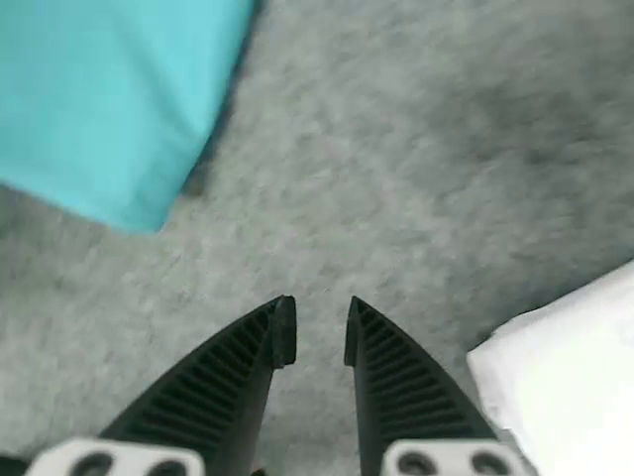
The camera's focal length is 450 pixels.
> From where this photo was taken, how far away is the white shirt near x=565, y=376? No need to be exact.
22 centimeters
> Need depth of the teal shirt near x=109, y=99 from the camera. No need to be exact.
20 centimeters
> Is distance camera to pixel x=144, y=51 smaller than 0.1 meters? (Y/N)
N
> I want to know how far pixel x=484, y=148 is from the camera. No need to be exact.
21 centimeters
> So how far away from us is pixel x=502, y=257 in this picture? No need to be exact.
23 centimeters
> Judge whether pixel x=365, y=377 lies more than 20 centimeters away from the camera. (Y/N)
N
